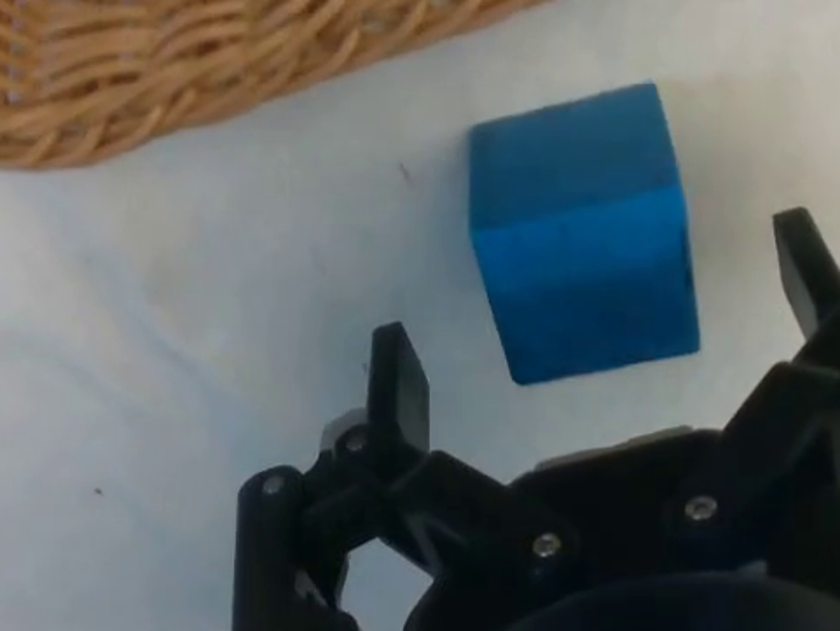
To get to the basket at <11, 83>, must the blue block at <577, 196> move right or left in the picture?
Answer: left
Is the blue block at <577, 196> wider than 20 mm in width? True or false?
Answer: true
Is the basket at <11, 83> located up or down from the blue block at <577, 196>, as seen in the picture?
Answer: up
